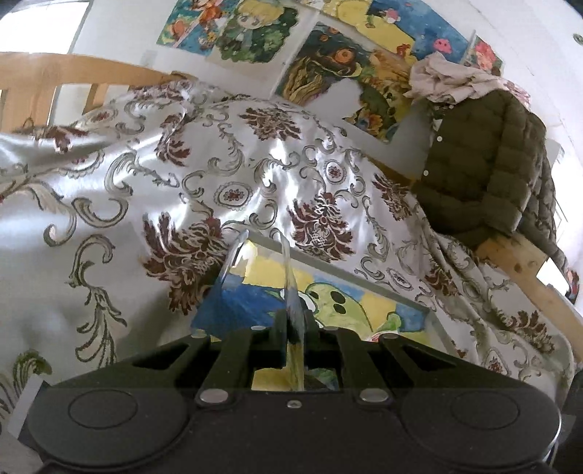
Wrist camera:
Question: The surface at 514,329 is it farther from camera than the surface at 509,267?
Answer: no

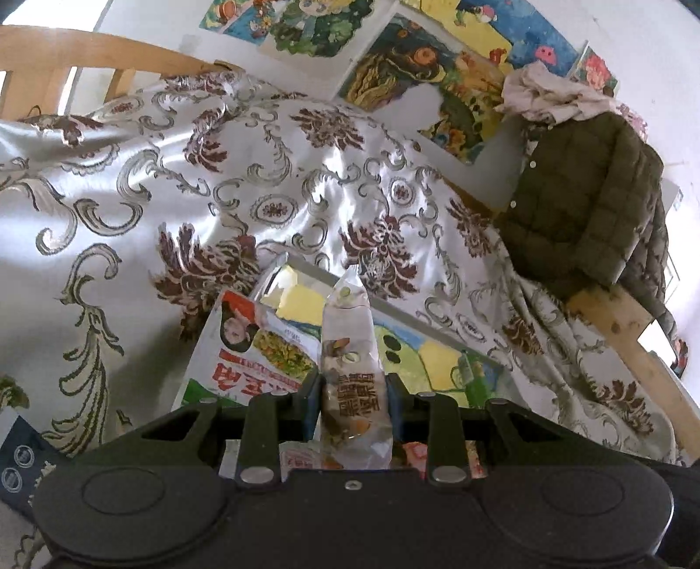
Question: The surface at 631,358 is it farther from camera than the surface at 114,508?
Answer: yes

